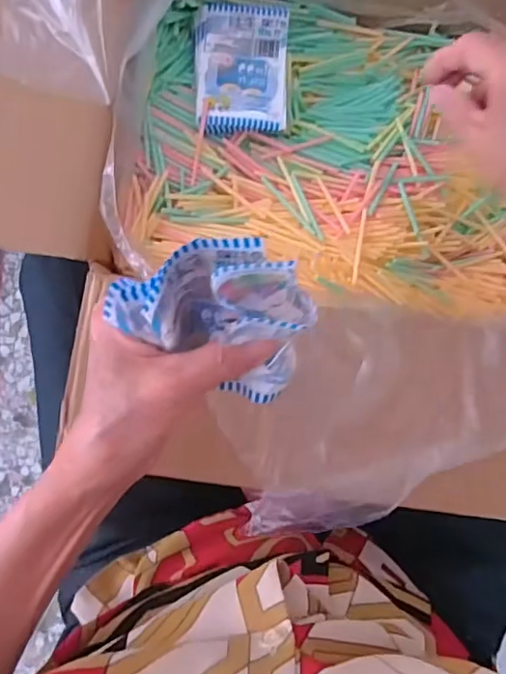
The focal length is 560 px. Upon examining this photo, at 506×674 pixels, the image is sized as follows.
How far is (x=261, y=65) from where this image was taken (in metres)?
0.445

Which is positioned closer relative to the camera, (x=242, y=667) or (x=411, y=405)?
(x=242, y=667)

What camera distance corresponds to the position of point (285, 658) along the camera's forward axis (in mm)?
253

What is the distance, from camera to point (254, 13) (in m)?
0.451

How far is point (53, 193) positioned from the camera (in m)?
0.370

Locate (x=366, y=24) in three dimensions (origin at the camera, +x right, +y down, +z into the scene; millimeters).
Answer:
(99, -272, 491)

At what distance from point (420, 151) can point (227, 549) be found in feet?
1.182

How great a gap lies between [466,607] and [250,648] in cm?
37.2

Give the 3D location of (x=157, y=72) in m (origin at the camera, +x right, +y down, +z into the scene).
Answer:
(-0.076, -0.212, 0.446)

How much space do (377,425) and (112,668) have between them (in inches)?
8.21

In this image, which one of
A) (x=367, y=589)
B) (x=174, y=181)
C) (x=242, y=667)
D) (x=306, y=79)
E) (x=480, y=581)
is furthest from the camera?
(x=480, y=581)

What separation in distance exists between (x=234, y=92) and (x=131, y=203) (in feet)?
0.394

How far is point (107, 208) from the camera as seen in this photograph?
14.37 inches

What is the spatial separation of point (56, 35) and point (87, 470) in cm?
28.9

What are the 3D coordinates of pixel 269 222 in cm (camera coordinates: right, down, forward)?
(1.3, -9.0, 44.1)

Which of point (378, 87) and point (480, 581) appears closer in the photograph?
point (378, 87)

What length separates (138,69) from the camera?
0.400m

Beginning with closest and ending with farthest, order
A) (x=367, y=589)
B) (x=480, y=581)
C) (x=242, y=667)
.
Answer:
(x=242, y=667) < (x=367, y=589) < (x=480, y=581)

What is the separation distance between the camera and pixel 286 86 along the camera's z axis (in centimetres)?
44.7

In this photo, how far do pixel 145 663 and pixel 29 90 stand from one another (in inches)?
13.30

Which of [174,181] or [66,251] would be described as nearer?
[66,251]

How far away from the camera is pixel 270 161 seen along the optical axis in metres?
0.458

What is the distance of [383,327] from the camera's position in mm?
376
